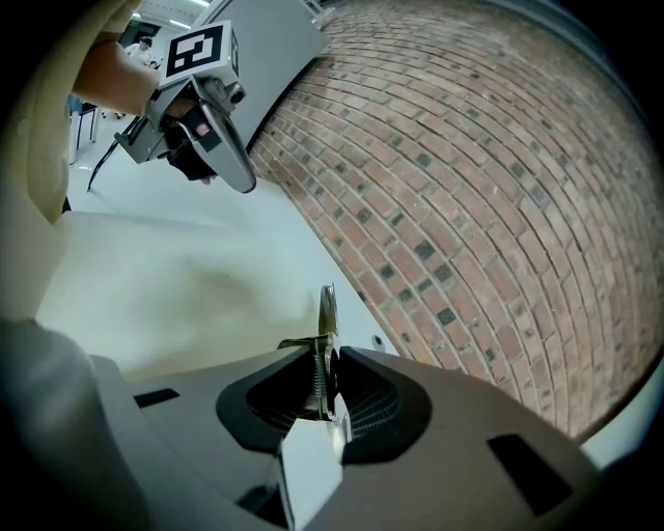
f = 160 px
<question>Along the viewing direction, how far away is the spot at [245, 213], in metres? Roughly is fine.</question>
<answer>0.36 m</answer>
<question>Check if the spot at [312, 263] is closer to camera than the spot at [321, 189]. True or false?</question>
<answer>true</answer>
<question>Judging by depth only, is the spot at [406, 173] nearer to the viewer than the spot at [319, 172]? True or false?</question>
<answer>true</answer>
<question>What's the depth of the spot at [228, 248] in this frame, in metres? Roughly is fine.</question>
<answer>0.26 m</answer>
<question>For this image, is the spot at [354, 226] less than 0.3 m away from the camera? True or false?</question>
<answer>false</answer>
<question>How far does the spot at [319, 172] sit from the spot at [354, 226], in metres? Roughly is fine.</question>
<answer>0.26 m</answer>
